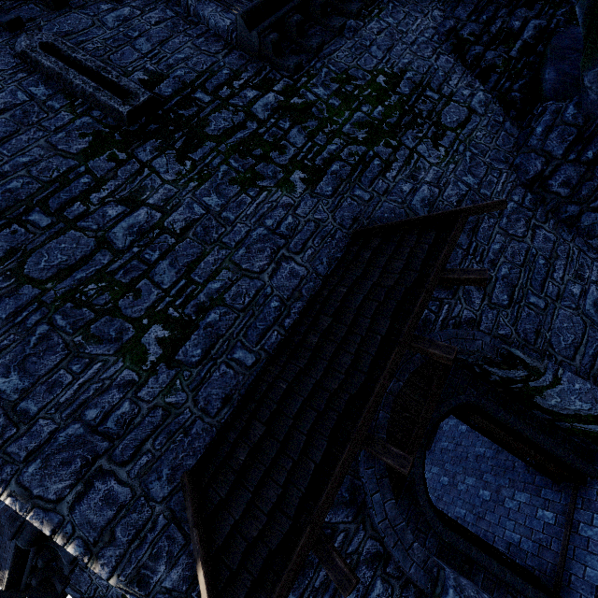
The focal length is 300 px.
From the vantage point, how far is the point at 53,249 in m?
4.19

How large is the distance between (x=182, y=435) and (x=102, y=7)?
8352mm

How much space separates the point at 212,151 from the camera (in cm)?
521

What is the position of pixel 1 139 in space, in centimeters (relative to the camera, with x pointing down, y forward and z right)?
(-249, 467, -465)

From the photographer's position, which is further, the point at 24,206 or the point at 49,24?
the point at 49,24

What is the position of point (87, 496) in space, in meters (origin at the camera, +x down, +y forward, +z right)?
(2.17, 3.29, -2.33)

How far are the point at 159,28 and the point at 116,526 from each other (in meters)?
8.53

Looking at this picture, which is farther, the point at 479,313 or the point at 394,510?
the point at 479,313

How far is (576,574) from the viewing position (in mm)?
4445

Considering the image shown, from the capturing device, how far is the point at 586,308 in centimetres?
523

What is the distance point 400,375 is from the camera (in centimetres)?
418

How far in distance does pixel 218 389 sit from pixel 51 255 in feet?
9.80

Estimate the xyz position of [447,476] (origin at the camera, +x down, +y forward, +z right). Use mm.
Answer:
(4786, 8039, 3982)

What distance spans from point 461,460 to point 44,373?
9206 mm

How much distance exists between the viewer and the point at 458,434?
862 centimetres

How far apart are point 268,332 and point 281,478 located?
181 centimetres

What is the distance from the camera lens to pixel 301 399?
142 inches

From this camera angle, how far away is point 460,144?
6.25m

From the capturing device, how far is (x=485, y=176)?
237 inches

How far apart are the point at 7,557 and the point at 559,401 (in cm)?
1190

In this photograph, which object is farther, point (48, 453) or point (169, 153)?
point (169, 153)

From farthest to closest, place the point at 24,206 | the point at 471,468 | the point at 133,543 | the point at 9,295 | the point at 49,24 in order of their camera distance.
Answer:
the point at 471,468, the point at 49,24, the point at 24,206, the point at 9,295, the point at 133,543

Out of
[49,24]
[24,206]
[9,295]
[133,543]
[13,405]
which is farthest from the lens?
[49,24]
